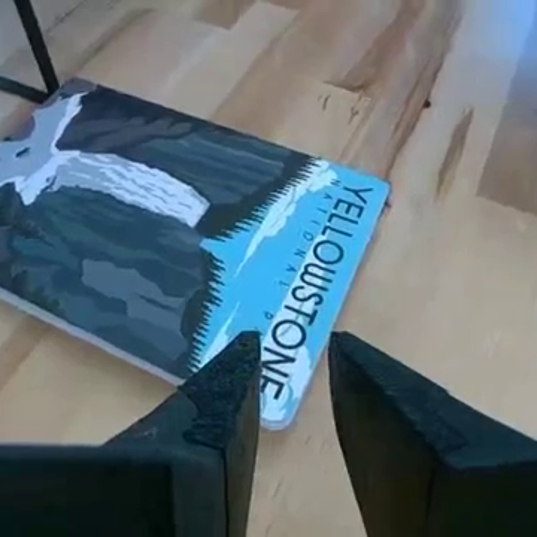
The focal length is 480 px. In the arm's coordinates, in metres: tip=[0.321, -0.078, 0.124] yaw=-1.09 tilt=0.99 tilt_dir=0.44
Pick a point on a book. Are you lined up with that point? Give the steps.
Book: at (166, 233)
Going straight down, the gripper lands at: (248, 483)
Error right in the picture ≈ -0.042 m
Error up in the picture ≈ 0.111 m
Picture right, in the arm's axes = (cos(yaw), sin(yaw)) = (cos(-1.09), sin(-1.09)) = (0.462, -0.887)
Picture up, in the arm's axes = (-sin(yaw), cos(yaw)) = (0.887, 0.462)
Move = error right * picture right + error up * picture up = -0.042 * (0.462, -0.887) + 0.111 * (0.887, 0.462) = (0.079, 0.089) m
New position = tip + move = (0.321, -0.078) + (0.079, 0.089) = (0.400, 0.011) m
Length of the move = sqrt(0.079^2 + 0.089^2) = 0.119 m
Lined up (within 0.02 m)? 0.119 >= 0.02, so no
